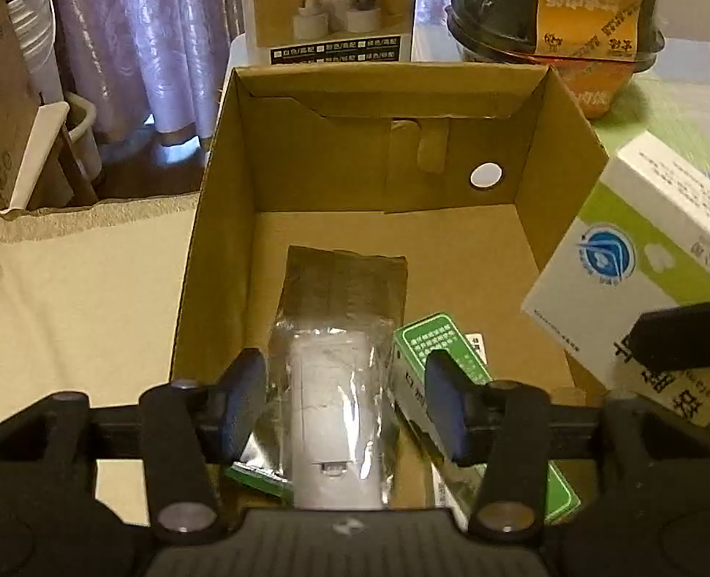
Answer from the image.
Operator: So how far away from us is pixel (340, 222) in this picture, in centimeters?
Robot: about 41.1 centimeters
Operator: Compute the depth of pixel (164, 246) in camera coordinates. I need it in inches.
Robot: about 29.9 inches
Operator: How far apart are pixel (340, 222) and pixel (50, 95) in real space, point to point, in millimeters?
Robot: about 1237 millimeters
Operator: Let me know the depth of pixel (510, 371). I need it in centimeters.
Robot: about 33.8 centimeters
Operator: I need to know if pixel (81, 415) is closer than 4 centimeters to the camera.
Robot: no
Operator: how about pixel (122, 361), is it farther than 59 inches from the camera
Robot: no
